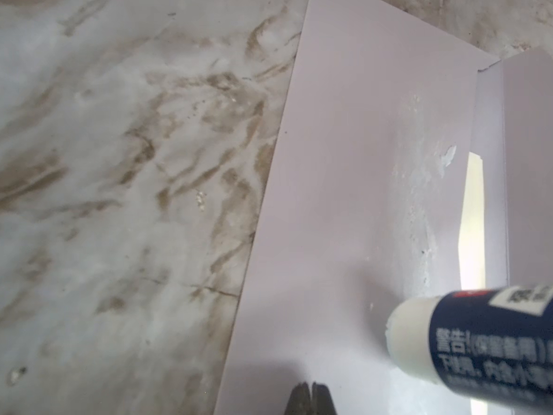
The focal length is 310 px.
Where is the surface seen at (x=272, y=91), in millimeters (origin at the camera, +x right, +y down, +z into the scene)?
(-1, -43, 130)

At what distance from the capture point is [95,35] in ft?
0.400

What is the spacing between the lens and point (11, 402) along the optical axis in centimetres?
8.5

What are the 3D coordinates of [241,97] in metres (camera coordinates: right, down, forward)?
(-0.013, -0.039, 0.126)

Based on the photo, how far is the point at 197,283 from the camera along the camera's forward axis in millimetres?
102

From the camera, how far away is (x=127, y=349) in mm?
93

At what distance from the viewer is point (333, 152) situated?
12.7 cm

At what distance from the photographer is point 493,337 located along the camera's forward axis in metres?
0.059

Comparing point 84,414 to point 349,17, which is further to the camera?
point 349,17

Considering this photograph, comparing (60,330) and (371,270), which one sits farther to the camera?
(371,270)

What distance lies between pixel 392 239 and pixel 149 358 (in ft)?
0.299

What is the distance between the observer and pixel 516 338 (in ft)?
0.180

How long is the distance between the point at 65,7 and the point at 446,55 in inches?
6.50

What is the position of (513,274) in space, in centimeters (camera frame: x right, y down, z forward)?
(10.4, 2.7, 12.6)

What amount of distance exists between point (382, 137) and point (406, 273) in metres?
0.055

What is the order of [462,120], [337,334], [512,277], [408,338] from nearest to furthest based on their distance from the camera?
1. [408,338]
2. [337,334]
3. [512,277]
4. [462,120]

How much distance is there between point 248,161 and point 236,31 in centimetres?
5.4

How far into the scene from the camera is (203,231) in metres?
0.107

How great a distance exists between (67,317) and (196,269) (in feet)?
0.116

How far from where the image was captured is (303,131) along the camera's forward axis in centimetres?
12.7

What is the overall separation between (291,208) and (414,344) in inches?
2.30

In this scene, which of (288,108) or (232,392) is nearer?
(232,392)

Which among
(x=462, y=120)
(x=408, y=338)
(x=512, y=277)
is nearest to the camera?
(x=408, y=338)
